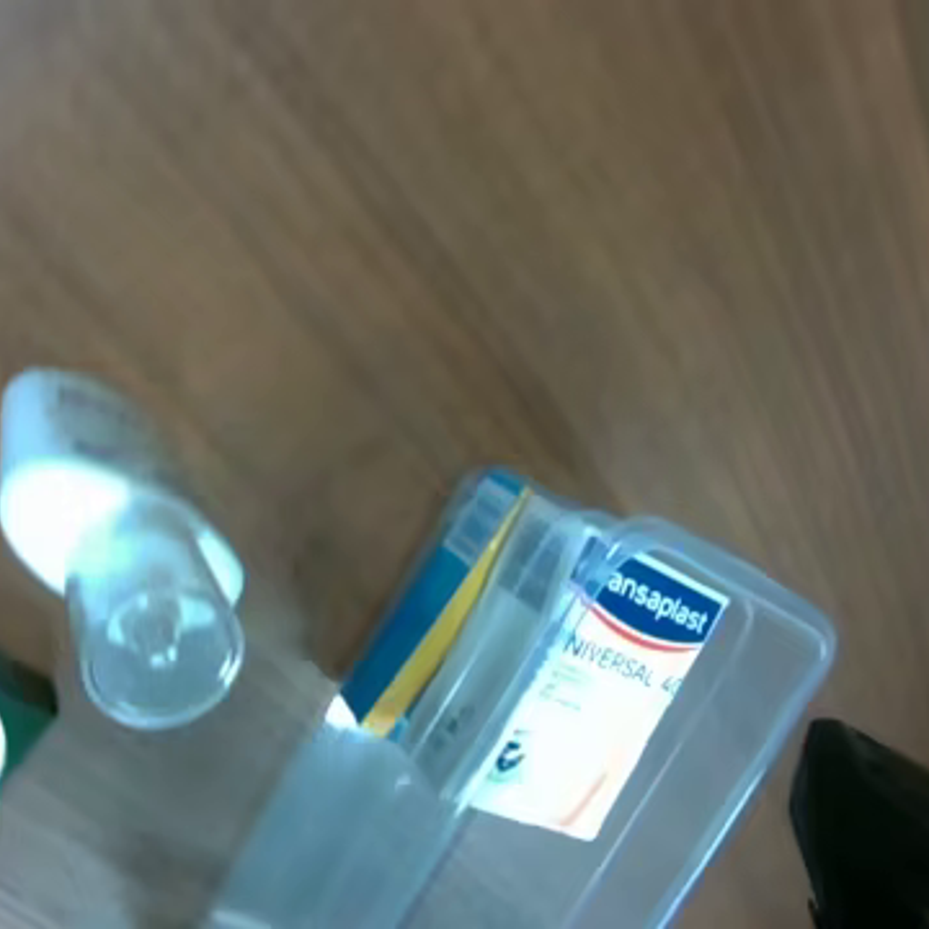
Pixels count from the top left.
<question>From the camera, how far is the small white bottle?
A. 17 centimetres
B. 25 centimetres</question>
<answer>A</answer>
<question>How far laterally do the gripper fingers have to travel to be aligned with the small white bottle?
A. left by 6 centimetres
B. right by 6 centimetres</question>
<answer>A</answer>
